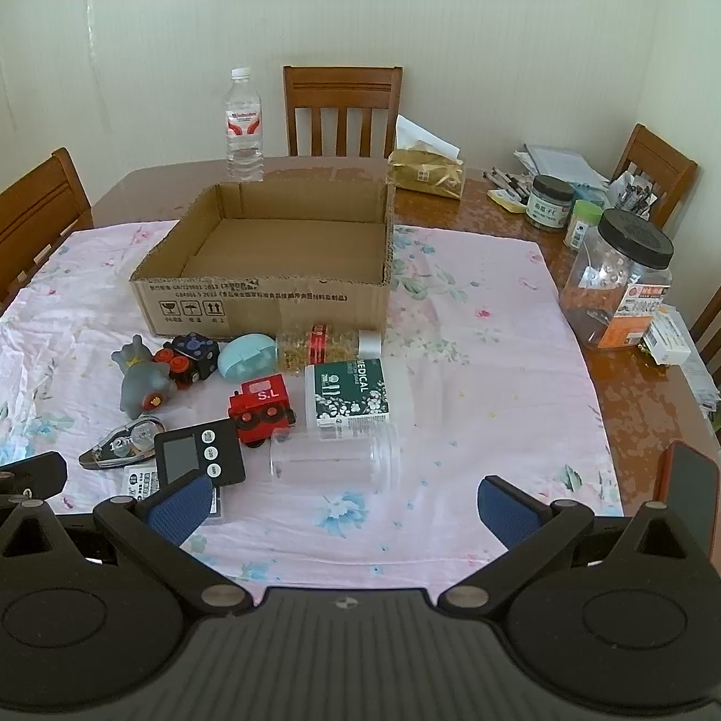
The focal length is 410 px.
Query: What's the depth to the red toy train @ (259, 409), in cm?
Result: 32.7 centimetres
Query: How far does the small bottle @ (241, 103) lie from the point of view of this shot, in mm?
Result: 540 millimetres
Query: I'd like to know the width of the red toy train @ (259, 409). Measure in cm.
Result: 4.7 centimetres
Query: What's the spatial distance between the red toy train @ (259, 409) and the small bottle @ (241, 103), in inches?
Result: 20.6 inches
